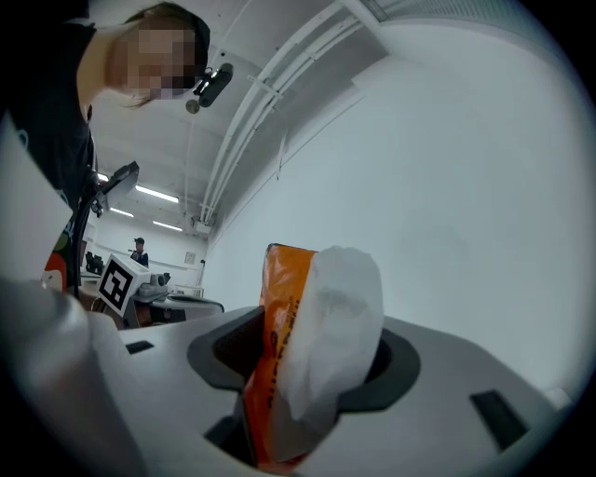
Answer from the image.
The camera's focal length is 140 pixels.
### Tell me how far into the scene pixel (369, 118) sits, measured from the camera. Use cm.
52.4 centimetres

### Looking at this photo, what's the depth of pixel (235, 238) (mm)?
1908 millimetres

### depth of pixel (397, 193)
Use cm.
38.5 centimetres

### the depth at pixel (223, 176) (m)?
2.060 metres

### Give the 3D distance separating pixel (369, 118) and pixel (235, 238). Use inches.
77.3 inches

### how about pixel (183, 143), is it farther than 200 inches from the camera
no

